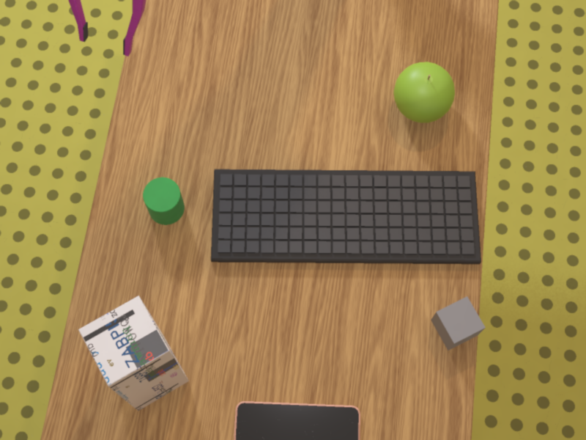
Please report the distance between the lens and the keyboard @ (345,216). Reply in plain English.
It's 119.1 cm away.
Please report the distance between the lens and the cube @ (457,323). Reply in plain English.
It's 111.2 cm away.
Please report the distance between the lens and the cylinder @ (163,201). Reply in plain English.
It's 115.6 cm away.
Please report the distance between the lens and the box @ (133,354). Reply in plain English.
It's 94.0 cm away.
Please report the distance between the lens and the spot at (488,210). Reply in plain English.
It's 220.8 cm away.
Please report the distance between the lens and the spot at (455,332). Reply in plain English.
It's 110.8 cm away.
